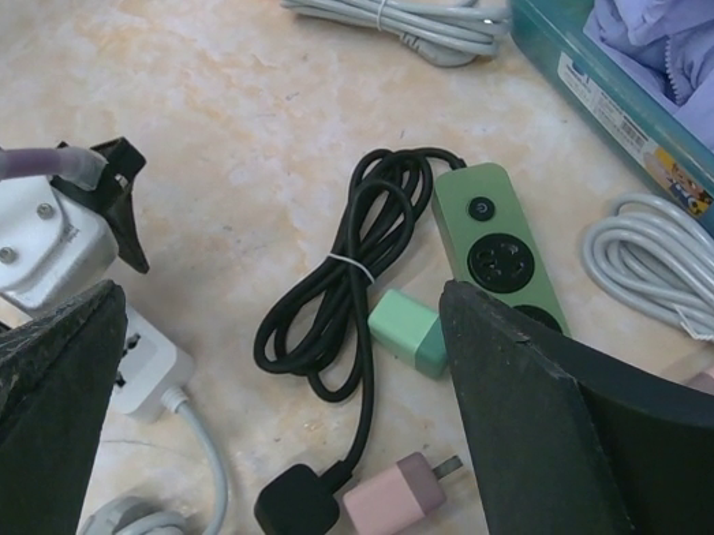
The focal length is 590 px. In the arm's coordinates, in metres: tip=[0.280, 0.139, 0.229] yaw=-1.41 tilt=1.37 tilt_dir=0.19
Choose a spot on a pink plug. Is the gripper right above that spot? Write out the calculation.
Pink plug: at (397, 497)
Going straight down, the gripper lands at: (345, 428)
Error right in the image: about 0.026 m
Error up in the image: about -0.038 m
Image right, in the arm's axes = (cos(yaw), sin(yaw)) = (cos(-1.41), sin(-1.41)) = (0.160, -0.987)
Image up, in the arm's axes = (-sin(yaw), cos(yaw)) = (0.987, 0.160)
Move = error right * image right + error up * image up = 0.026 * (0.160, -0.987) + (-0.038) * (0.987, 0.160) = (-0.033, -0.032) m
New position = tip + move = (0.280, 0.139) + (-0.033, -0.032) = (0.247, 0.107) m
Length of the move = sqrt((-0.033)^2 + (-0.032)^2) = 0.046 m
Lined up (within 0.02 m)? 0.046 >= 0.02, so no
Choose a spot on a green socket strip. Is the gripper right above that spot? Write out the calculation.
Green socket strip: at (482, 221)
Going straight down, the gripper lands at: (345, 428)
Error right in the image: about 0.087 m
Error up in the image: about 0.111 m
Image right, in the arm's axes = (cos(yaw), sin(yaw)) = (cos(-1.41), sin(-1.41)) = (0.160, -0.987)
Image up, in the arm's axes = (-sin(yaw), cos(yaw)) = (0.987, 0.160)
Move = error right * image right + error up * image up = 0.087 * (0.160, -0.987) + 0.111 * (0.987, 0.160) = (0.123, -0.068) m
New position = tip + move = (0.280, 0.139) + (0.123, -0.068) = (0.403, 0.071) m
Length of the move = sqrt(0.123^2 + (-0.068)^2) = 0.141 m
Lined up (within 0.02 m)? 0.141 >= 0.02, so no
